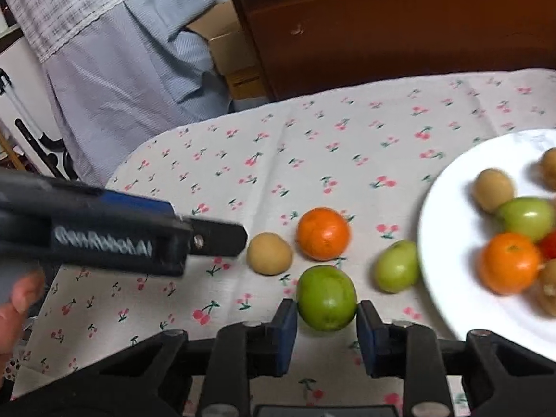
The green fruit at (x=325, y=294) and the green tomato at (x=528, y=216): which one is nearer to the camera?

The green fruit

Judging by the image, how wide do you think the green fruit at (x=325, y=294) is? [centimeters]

2.5 centimeters

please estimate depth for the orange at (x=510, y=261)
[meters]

0.159 meters

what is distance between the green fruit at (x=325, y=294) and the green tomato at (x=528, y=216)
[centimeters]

12.0 centimeters

